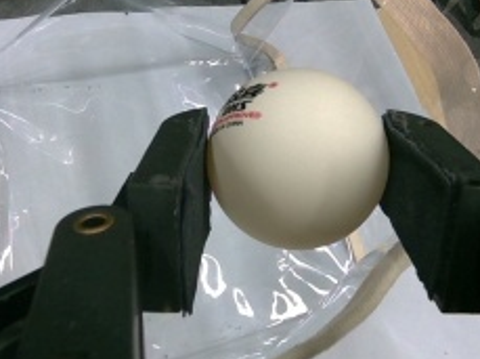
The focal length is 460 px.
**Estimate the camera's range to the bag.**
about 35.8 cm

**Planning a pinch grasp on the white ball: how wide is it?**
about 3.6 cm

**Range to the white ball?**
about 8.5 cm

